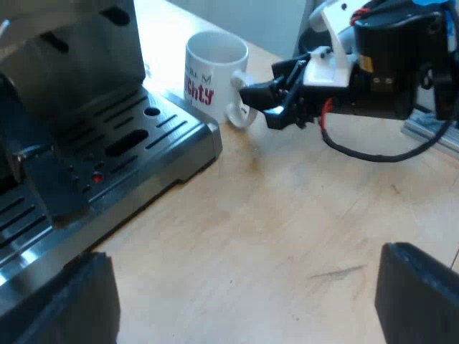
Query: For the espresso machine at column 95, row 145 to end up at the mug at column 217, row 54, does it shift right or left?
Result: right
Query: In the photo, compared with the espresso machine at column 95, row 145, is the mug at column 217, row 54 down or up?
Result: up
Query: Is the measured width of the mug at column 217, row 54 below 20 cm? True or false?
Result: True
